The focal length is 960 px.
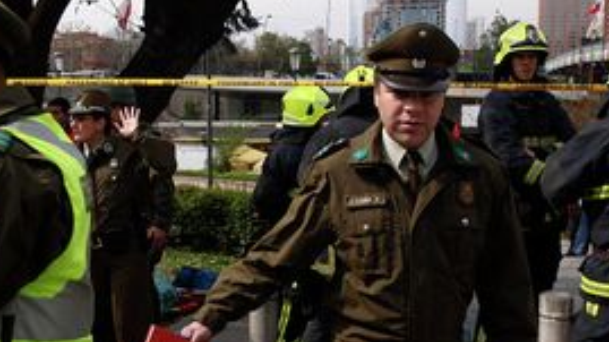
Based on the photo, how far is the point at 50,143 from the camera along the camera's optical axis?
7.49 feet

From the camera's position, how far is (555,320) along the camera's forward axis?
5.72 m

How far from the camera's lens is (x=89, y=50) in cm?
8043

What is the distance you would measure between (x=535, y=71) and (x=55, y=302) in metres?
5.03

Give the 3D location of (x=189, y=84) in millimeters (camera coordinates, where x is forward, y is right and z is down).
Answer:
(8402, -998, -735)

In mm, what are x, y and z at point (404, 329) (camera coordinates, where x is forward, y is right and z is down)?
(3116, 325, 518)

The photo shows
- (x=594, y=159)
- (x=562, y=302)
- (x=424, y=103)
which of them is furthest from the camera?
(x=562, y=302)

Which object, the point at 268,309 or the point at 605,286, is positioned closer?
the point at 605,286

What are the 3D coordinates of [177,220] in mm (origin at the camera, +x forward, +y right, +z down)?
(12867, -1697, 673)

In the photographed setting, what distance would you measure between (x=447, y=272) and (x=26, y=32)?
1.54m

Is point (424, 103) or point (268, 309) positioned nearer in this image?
point (424, 103)

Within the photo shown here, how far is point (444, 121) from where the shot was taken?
3647 mm

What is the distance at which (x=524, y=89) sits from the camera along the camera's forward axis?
6.51 meters

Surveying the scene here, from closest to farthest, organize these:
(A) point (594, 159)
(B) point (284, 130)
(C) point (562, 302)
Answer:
(A) point (594, 159), (C) point (562, 302), (B) point (284, 130)

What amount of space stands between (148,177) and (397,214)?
3308 mm

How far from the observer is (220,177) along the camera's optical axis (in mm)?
21817

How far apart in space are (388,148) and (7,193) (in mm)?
1552

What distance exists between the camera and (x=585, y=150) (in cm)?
476

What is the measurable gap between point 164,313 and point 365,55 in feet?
17.1

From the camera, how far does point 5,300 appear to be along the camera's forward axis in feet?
6.82

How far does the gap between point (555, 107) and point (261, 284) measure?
13.1ft

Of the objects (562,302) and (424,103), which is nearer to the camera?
(424,103)

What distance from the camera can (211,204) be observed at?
42.0 ft
